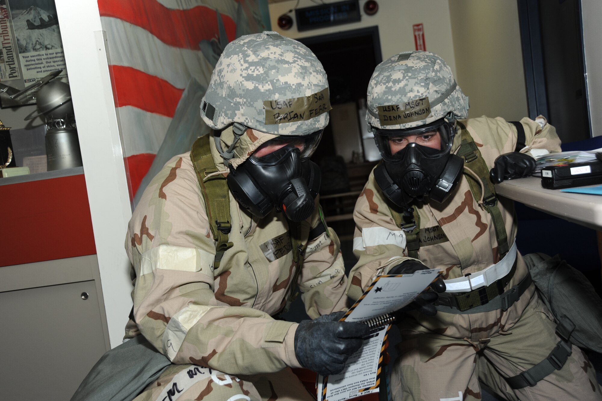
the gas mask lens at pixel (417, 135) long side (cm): 19
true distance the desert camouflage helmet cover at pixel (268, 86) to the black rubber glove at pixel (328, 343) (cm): 59
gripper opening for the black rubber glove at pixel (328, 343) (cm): 11
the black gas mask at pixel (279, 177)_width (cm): 19
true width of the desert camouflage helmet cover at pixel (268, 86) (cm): 27
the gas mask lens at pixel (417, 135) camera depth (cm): 161
